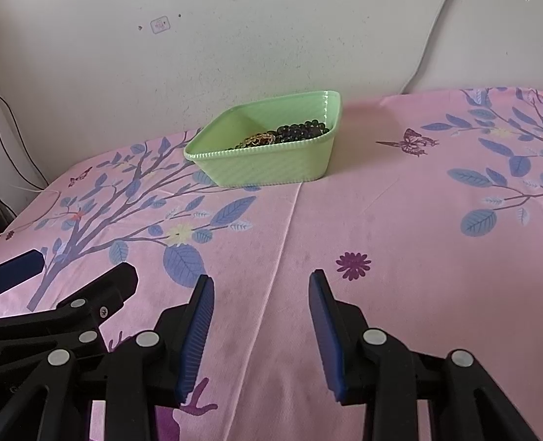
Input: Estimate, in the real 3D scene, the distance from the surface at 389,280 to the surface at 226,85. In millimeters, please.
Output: 396
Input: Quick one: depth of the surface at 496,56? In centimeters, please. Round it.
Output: 31
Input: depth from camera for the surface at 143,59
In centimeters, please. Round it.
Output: 43
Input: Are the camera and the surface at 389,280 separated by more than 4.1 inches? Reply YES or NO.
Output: YES
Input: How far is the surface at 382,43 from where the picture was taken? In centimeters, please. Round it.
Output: 36
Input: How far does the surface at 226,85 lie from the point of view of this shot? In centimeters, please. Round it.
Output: 45
